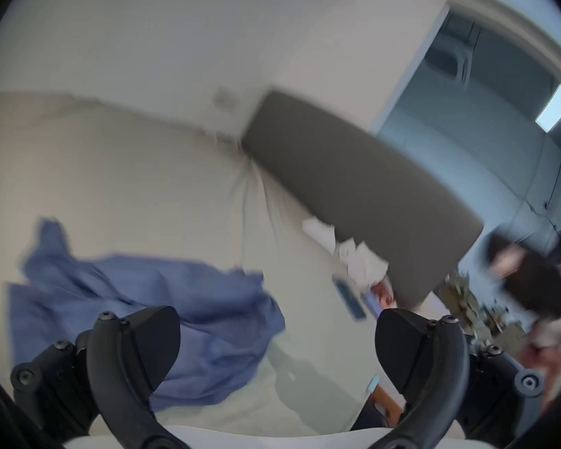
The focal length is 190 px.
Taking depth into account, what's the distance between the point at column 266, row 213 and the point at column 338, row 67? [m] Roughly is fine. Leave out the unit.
1.00
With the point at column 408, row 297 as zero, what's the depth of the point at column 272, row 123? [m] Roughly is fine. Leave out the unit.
0.48
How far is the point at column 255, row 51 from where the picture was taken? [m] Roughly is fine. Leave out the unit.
0.92
